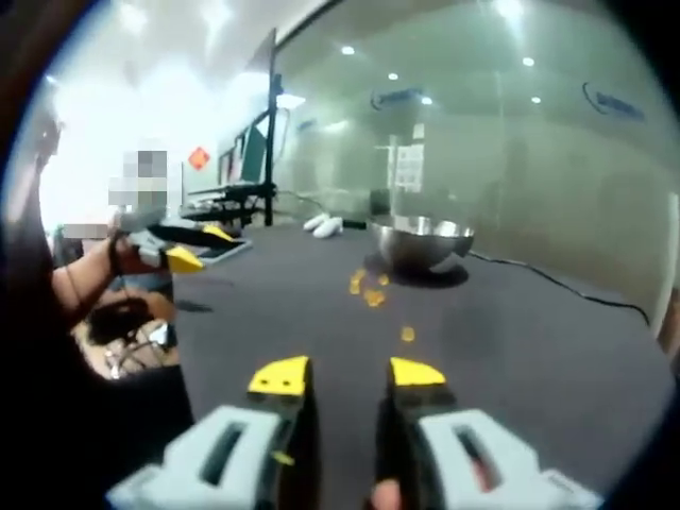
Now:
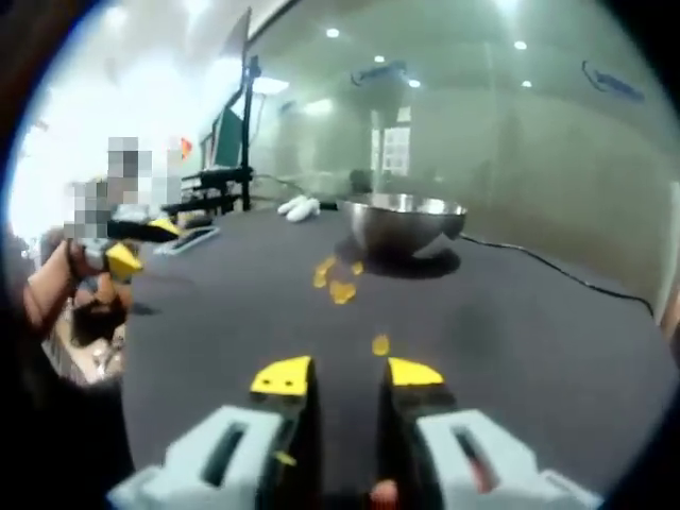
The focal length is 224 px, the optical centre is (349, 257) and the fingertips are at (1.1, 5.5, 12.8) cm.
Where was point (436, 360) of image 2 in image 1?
[440, 361]
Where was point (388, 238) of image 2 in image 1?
[409, 255]
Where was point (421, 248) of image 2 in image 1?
[436, 263]
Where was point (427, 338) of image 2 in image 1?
[439, 341]
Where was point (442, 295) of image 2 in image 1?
[452, 304]
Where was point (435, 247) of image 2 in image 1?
[447, 263]
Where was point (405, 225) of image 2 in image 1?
[423, 245]
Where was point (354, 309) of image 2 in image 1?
[384, 312]
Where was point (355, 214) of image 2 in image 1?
[382, 235]
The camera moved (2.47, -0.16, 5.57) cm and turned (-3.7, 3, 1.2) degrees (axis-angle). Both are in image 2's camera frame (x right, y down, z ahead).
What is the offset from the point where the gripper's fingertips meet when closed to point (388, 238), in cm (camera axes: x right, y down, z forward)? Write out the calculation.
In image 1: (409, 255)
Lens distortion: small
With the camera's turn undone = (409, 255) rotated by (3.7, -3, -1.2) degrees = (397, 239)
Disparity in x = 397 − 388 = 9 px, too small to triangulate
Depth ≈ 26.5 cm
Right of the camera = (x − centre x) × depth / focal length = (388 − 349) × 26.5 / 224 = 4.6 cm
Down from the camera = (y − centre y) × depth / focal length = (238 − 257) × 26.5 / 224 = -2.2 cm
From the fingertips = (right, down, depth) − fingertips = (4.6, -2.2, 26.5) − (1.1, 5.5, 12.8) = (3.5, -7.7, 13.7) cm
Between the fingers? no
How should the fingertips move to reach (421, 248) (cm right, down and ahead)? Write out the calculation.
In image 1: (436, 263)
Lens distortion: small
With the camera's turn undone = (436, 263) rotated by (3.7, -3, -1.2) degrees = (423, 247)
Disparity in x = 423 − 421 = 2 px, too small to triangulate
Depth ≈ 26.4 cm
Right of the camera ≈ 8.8 cm
Down from the camera ≈ -1.2 cm
From the fingertips = (right, down, depth) − fingertips = (8.8, -1.2, 26.4) − (1.1, 5.5, 12.8) = (7.7, -6.7, 13.6) cm
Between the fingers? no
